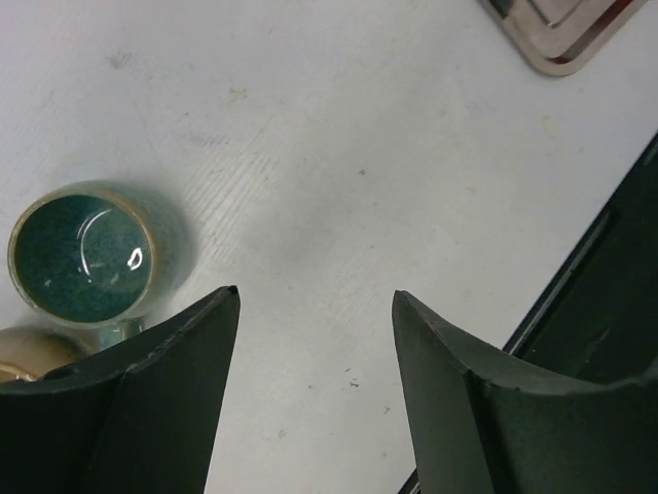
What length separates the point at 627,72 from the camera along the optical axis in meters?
0.394

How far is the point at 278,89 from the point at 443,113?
0.152 meters

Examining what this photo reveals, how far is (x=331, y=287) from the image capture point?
37.2 cm

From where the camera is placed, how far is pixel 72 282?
0.319 metres

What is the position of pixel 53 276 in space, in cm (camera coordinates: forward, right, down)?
(30.5, -20.8, 1.9)

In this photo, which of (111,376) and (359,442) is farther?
(359,442)

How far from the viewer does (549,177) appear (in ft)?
1.290

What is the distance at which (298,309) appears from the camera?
0.370 metres

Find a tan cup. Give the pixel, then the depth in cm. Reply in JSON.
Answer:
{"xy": [30, 355], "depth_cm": 26.9}

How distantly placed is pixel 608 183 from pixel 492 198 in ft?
0.417

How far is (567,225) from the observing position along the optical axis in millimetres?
402

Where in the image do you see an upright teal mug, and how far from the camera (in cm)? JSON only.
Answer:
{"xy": [87, 257], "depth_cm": 32.9}

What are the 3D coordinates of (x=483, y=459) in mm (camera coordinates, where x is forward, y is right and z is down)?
(64, 25, 33)

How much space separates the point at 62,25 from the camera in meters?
0.317

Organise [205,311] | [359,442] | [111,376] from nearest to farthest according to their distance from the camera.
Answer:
[111,376]
[205,311]
[359,442]

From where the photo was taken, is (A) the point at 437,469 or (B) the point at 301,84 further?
(B) the point at 301,84

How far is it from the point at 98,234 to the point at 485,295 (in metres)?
0.355

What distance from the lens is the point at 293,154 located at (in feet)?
1.163

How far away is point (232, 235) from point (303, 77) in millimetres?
150
